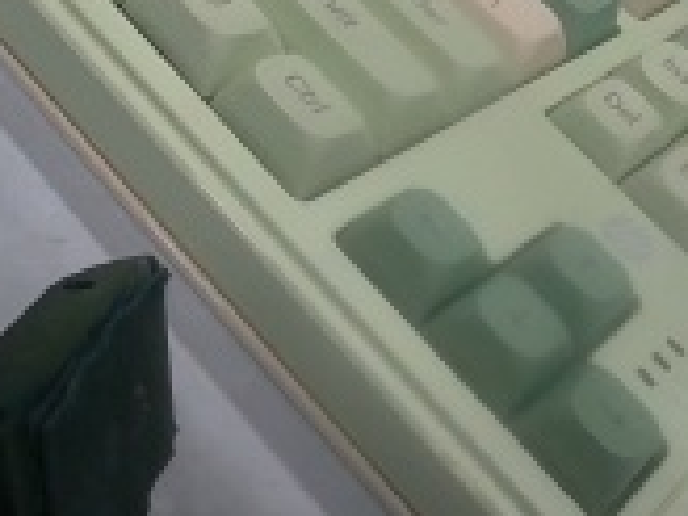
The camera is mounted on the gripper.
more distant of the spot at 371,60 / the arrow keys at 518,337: the spot at 371,60
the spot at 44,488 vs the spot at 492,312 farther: the spot at 492,312
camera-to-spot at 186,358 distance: 143 millimeters
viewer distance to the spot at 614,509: 127 millimeters
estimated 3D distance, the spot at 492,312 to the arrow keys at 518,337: 5 millimeters
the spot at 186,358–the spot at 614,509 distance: 68 millimeters
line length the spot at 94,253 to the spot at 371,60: 56 millimeters
